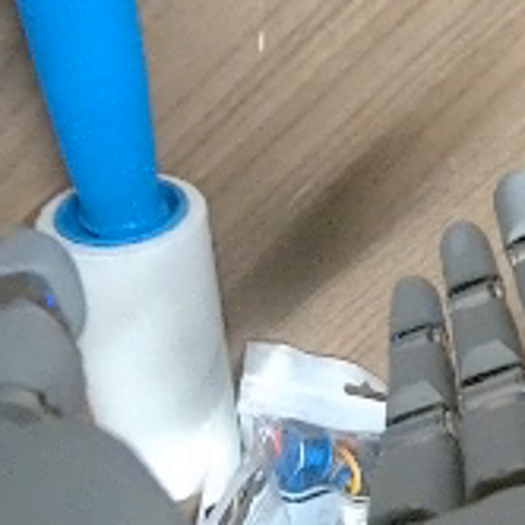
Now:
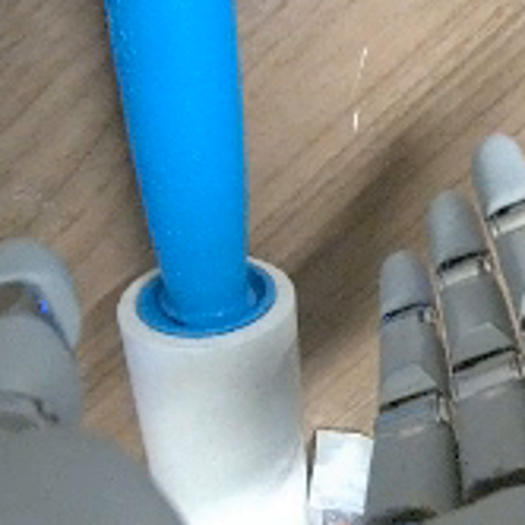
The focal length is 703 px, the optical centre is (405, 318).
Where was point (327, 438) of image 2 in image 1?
[256, 349]
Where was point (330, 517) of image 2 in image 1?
[260, 421]
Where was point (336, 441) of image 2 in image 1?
[265, 351]
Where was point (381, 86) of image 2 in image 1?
[284, 9]
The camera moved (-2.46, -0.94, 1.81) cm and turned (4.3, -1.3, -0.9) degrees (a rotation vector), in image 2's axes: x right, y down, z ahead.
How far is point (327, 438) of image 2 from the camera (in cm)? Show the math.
In image 1: (256, 349)
Lens distortion: small, but non-square pixels can throw off triangulation
Estimated depth ≈ 26.5 cm
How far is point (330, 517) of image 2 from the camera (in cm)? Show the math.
In image 1: (260, 421)
Lens distortion: small, but non-square pixels can throw off triangulation
Estimated depth ≈ 25.5 cm
